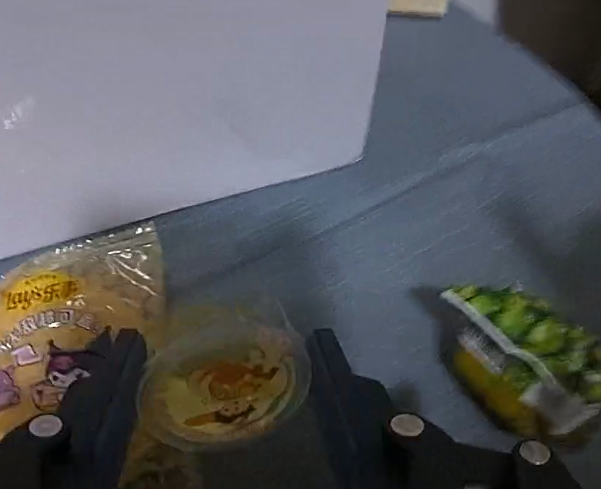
Which is at a greater distance from the camera, the spot at pixel [198, 101] or the green packet @ [533, 361]?
spot at pixel [198, 101]
What's the distance between the white box @ [62, 71] and the small round cup @ [225, 387]? Give it in metres. A rough figure will do. Leave out the unit.
0.10
Give me the range from the camera to the white box @ [62, 71]. Give it in metres. A rough figure will do. Leave out the unit.
0.10
Out of the small round cup @ [225, 387] and the blue table @ [488, 187], which is closer in?
small round cup
